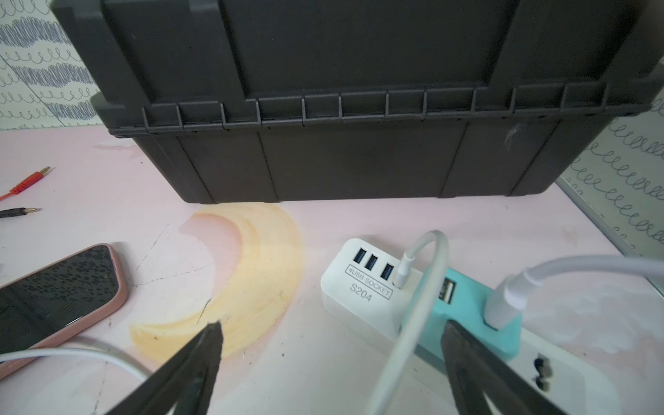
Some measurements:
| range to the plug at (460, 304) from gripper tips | 5.8 cm |
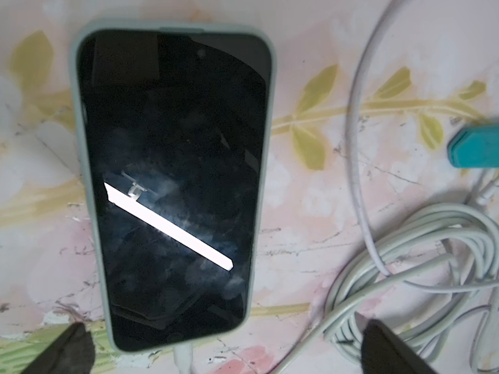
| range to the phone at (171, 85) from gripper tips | 8.1 cm |
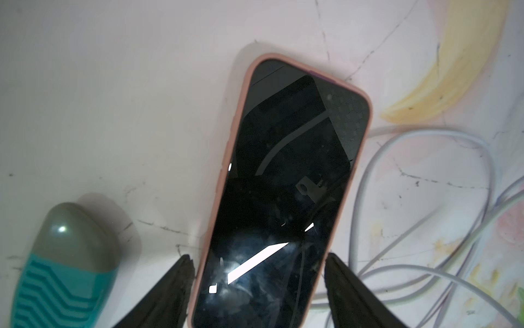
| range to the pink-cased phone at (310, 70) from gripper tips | 9.4 cm |
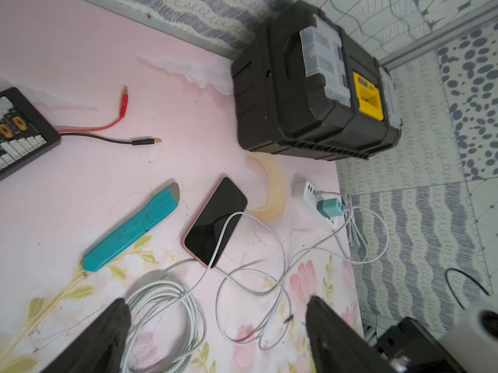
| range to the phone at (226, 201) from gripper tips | 30.5 cm |
